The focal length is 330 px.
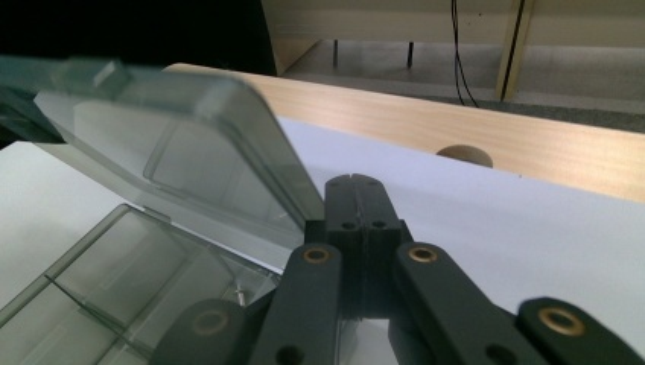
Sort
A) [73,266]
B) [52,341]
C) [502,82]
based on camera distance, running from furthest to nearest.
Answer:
[502,82]
[73,266]
[52,341]

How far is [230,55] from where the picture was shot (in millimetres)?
1156

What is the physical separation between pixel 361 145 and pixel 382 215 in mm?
222

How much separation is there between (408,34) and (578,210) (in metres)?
1.289

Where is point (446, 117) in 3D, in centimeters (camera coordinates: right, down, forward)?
(12.9, -6.6, 34.1)

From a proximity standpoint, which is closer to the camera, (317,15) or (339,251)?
(339,251)

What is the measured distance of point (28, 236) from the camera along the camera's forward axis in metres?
0.307

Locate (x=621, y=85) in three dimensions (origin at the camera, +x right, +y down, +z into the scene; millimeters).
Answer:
(1199, -384, 1316)

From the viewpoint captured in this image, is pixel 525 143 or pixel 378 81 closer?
pixel 525 143

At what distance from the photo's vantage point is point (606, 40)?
41.86 inches

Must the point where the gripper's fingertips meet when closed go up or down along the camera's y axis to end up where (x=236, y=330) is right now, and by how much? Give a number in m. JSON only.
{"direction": "down", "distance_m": 0.017}

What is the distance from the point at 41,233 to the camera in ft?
1.002

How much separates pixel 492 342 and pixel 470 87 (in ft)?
5.353

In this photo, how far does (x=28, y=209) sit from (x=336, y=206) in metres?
0.392

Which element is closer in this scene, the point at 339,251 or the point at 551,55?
the point at 339,251

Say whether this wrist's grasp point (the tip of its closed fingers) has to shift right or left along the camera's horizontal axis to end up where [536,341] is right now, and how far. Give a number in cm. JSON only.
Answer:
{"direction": "right", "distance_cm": 2.4}

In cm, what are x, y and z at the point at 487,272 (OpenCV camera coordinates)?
(9.9, 5.5, 19.7)

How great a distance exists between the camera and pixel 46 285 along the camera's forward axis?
21.7cm

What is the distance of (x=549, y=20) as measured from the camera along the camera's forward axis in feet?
3.609

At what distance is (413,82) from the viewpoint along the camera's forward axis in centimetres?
160.5

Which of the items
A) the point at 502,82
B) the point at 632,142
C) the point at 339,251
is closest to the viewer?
the point at 339,251

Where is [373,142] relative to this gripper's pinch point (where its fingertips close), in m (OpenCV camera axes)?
(0.038, -0.043, 0.190)

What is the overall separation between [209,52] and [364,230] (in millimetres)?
1153

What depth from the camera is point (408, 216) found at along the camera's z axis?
237mm

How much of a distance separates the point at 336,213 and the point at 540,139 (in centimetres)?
28.5

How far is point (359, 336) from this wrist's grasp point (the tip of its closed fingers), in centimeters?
11.0

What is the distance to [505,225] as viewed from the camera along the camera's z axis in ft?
0.710
